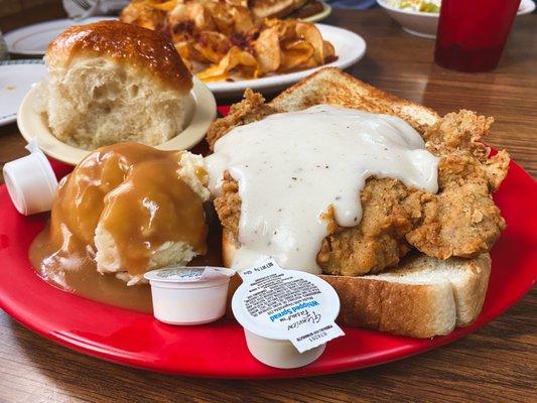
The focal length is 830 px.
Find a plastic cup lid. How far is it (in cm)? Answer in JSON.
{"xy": [286, 305], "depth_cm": 31.6}
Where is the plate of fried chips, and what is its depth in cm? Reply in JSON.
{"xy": [284, 79], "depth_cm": 55.4}
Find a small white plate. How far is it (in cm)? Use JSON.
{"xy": [74, 154], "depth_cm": 44.1}
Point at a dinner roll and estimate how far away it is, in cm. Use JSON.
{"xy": [115, 86], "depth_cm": 45.5}
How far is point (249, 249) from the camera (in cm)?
35.4
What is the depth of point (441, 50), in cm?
65.5
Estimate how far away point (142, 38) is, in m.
0.455
